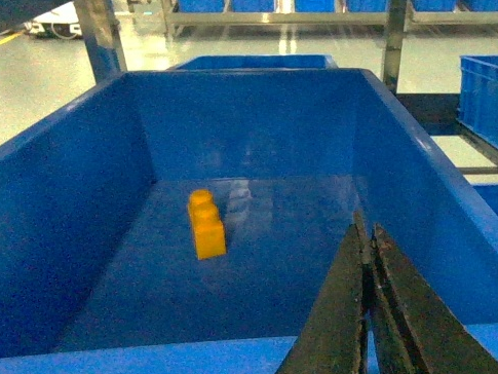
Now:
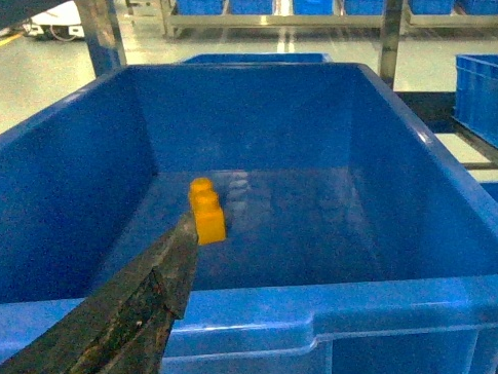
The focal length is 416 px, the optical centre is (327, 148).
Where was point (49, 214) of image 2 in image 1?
[43, 232]
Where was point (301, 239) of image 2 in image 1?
[303, 252]
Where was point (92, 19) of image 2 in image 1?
[91, 20]
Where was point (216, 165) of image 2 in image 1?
[216, 174]
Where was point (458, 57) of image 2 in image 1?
[462, 58]
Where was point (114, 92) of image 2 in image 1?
[111, 101]
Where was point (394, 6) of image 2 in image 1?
[398, 5]
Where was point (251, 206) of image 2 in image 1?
[252, 217]
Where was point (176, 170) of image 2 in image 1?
[175, 177]
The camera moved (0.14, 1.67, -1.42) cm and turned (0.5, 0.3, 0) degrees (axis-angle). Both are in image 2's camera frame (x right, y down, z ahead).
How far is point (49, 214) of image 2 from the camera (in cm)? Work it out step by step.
Same point in image 1: (43, 232)
Lens distortion: small
With the camera's turn undone = (43, 232) rotated by (-0.5, -0.3, 0) degrees = (39, 236)
Disparity in y = 236 - 214 = 22 px
Pixels from centre = 236 - 148 = 88 px
Depth = (focal length × move down - pixels from centre × move ahead) / disparity = (416 × 1.67 - 88 × (-1.42)) / 22 = (694.72 - (-124.96)) / 22 = 819.68 / 22 = 37.3 cm
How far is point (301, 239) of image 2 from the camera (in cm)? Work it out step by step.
Same point in image 1: (303, 252)
Lens distortion: small
With the camera's turn undone = (303, 252) rotated by (-0.5, -0.3, 0) degrees = (301, 256)
Disparity in y = 256 - 239 = 17 px
Pixels from centre = 256 - 148 = 108 px
Depth = (focal length × move down - pixels from centre × move ahead) / disparity = (416 × 1.67 - 108 × (-1.42)) / 17 = (694.72 - (-153.36)) / 17 = 848.08 / 17 = 49.9 cm
